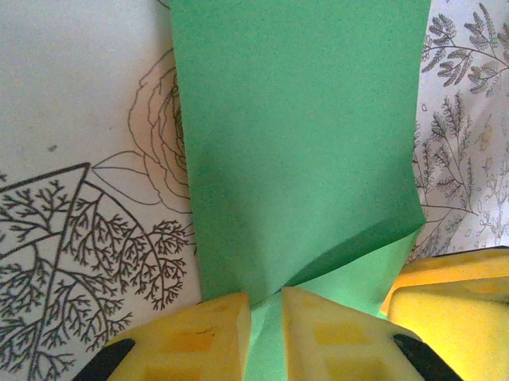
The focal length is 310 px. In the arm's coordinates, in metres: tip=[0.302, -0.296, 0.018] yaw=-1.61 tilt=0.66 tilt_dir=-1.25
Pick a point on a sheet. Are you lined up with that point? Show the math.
Sheet: at (294, 143)
Going straight down, the gripper lands at: (259, 301)
Offset right in the image ~ 0.012 m
Offset up in the image ~ 0.048 m
Image right, in the arm's axes = (cos(yaw), sin(yaw)) = (cos(-1.61), sin(-1.61)) = (-0.039, -0.999)
Image up, in the arm's axes = (-sin(yaw), cos(yaw)) = (0.999, -0.039)
Move = offset right * image right + offset up * image up = 0.012 * (-0.039, -0.999) + 0.048 * (0.999, -0.039) = (0.047, -0.014) m
Goal = tip + move = (0.302, -0.296) + (0.047, -0.014) = (0.349, -0.310) m
Distance to move = sqrt(0.047**2 + (-0.014)**2) = 0.049 m
Lined up (within 0.02 m)? 0.049 >= 0.02, so no
